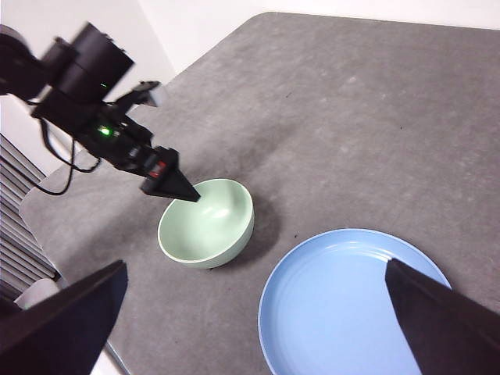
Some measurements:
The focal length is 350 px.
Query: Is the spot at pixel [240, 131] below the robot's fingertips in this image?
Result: no
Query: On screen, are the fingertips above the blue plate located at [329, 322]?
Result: yes
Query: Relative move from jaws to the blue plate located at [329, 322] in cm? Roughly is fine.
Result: right: 8, then down: 20, then forward: 20
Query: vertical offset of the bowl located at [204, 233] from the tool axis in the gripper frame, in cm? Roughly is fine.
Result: down: 18
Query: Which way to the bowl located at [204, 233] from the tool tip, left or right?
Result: left
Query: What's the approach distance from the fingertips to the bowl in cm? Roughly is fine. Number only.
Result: 36
